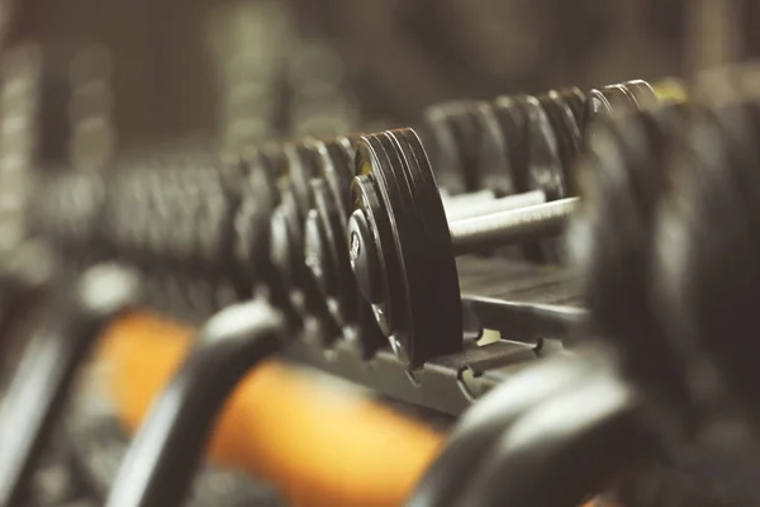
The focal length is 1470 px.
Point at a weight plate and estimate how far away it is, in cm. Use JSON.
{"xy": [433, 254], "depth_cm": 109.5}
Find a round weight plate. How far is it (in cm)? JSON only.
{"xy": [409, 254], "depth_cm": 108.7}
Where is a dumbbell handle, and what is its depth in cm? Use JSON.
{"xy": [511, 226], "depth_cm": 118.5}
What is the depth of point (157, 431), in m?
1.43
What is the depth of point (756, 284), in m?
0.81
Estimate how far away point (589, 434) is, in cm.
93.2
